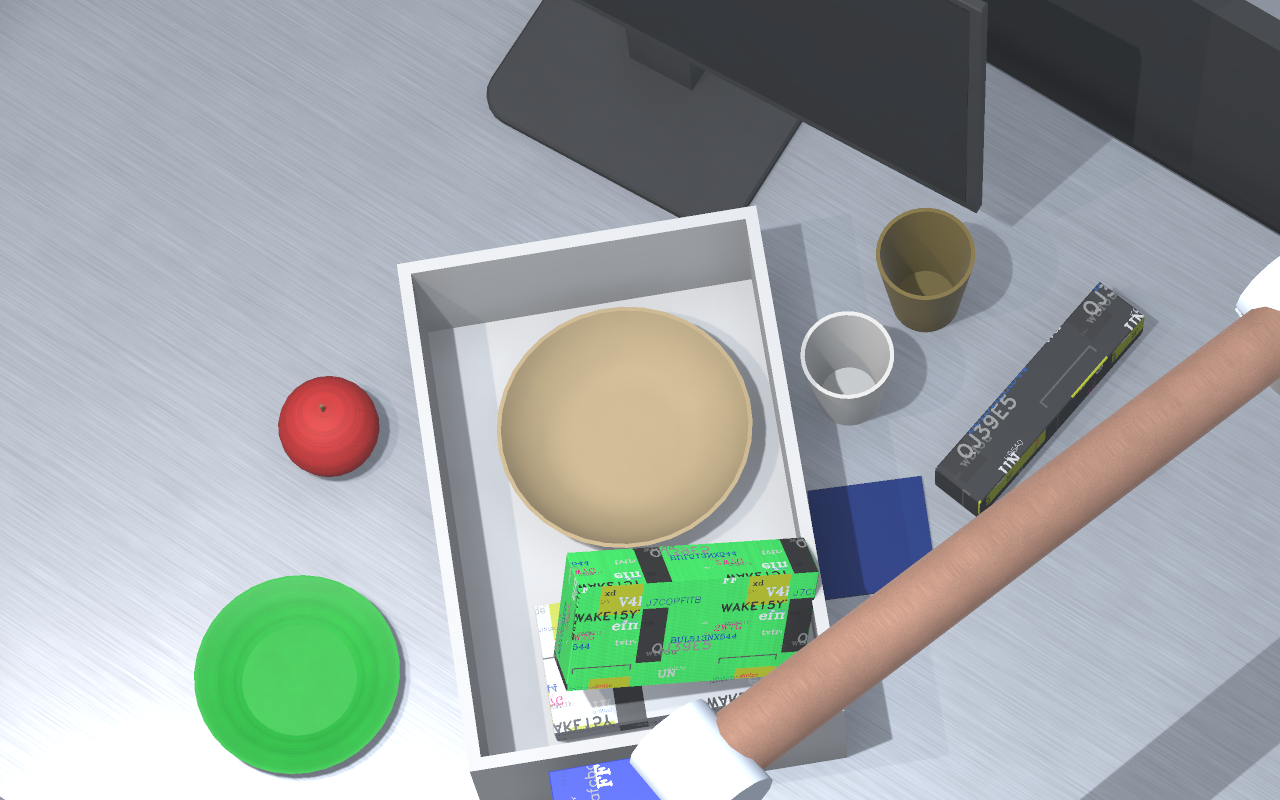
Query: I'd like the distance from the camera to the cup @ (925, 266). In metres, please. Answer in JSON.
Result: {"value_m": 3.31}
Query: I want to know how far the bowl @ (624, 427) is from the camera. In metres, please. Answer in JSON.
Result: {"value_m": 3.28}
Query: In this picture, how far from the camera is the box @ (1039, 400)? In metres, please. Answer in JSON.
Result: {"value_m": 3.24}
Query: From where this photo was taken, how far away is point (1027, 754)? In metres, please. Answer in JSON.
Result: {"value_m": 3.19}
